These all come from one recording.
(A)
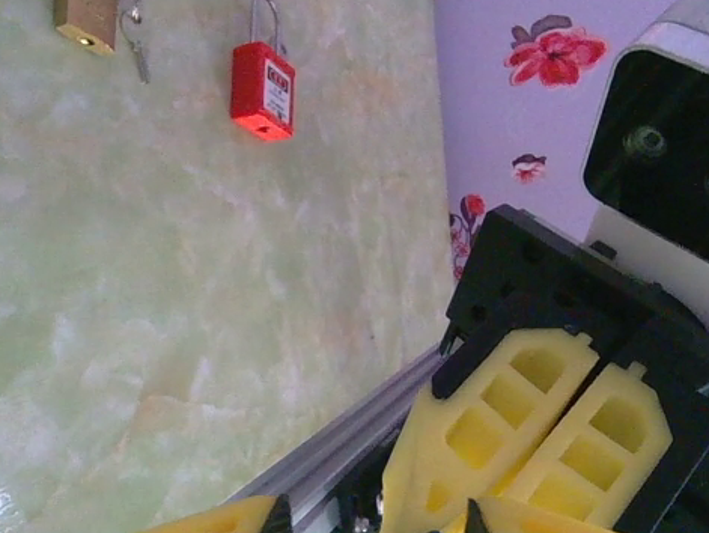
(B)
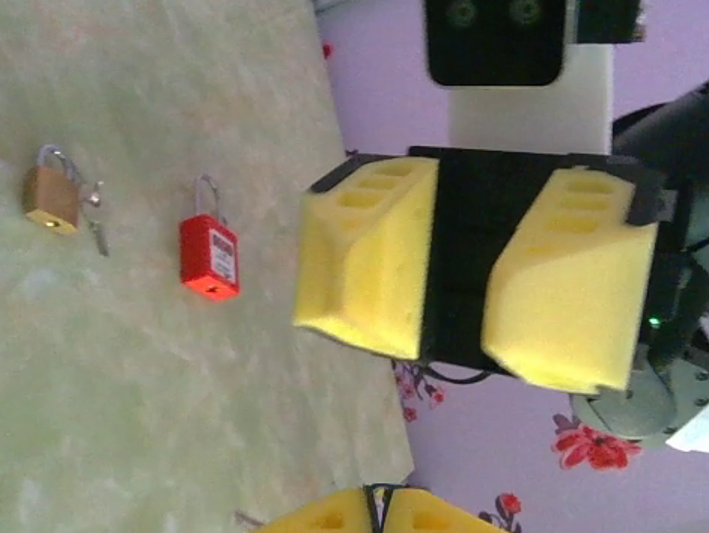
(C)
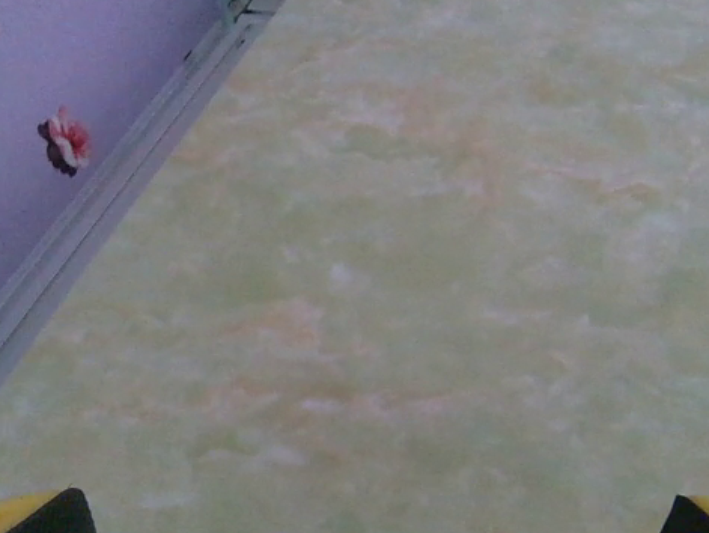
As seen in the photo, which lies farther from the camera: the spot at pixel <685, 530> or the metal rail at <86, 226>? Seen from the camera, of the spot at pixel <685, 530> and the metal rail at <86, 226> the further one is the metal rail at <86, 226>.
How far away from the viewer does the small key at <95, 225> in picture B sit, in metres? The small key at <95, 225> in picture B sits 0.315 metres from the camera.
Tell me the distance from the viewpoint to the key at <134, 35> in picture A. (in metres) From where the picture was taken, the key at <134, 35> in picture A is about 0.287 metres away.
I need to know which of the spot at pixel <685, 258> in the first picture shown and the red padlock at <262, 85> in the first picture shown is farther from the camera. When the spot at pixel <685, 258> in the first picture shown and the red padlock at <262, 85> in the first picture shown are compared by camera distance, the farther is the red padlock at <262, 85> in the first picture shown.
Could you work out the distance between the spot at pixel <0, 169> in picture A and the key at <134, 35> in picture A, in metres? The segment joining the spot at pixel <0, 169> in picture A and the key at <134, 35> in picture A has a length of 0.101 metres.
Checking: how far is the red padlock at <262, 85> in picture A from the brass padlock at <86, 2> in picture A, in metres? Measured in 3D, the distance from the red padlock at <262, 85> in picture A to the brass padlock at <86, 2> in picture A is 0.112 metres.
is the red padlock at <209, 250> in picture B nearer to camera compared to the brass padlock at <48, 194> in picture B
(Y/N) N
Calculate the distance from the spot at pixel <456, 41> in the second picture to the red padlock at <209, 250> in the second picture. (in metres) The 3D distance between the spot at pixel <456, 41> in the second picture and the red padlock at <209, 250> in the second picture comes to 0.245 metres.
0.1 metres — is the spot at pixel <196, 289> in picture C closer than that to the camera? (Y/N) N
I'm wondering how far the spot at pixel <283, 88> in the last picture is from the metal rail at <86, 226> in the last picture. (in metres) The distance separating the metal rail at <86, 226> in the last picture and the spot at pixel <283, 88> in the last picture is roughly 0.152 metres.
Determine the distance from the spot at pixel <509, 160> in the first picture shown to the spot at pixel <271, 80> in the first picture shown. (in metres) The spot at pixel <509, 160> in the first picture shown and the spot at pixel <271, 80> in the first picture shown sit about 0.487 metres from each other.
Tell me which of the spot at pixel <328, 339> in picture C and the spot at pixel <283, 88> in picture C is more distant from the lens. Between the spot at pixel <328, 339> in picture C and the spot at pixel <283, 88> in picture C, the more distant from the lens is the spot at pixel <283, 88> in picture C.
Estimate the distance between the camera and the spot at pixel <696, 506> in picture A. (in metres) The spot at pixel <696, 506> in picture A appears at a camera distance of 0.152 metres.
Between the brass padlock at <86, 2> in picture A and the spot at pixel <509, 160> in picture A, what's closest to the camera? Between the brass padlock at <86, 2> in picture A and the spot at pixel <509, 160> in picture A, the one closer to the camera is the brass padlock at <86, 2> in picture A.
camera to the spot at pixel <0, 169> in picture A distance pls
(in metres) The spot at pixel <0, 169> in picture A appears at a camera distance of 0.222 metres.
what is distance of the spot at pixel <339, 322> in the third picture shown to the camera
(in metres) The range from the camera to the spot at pixel <339, 322> in the third picture shown is 0.273 metres.
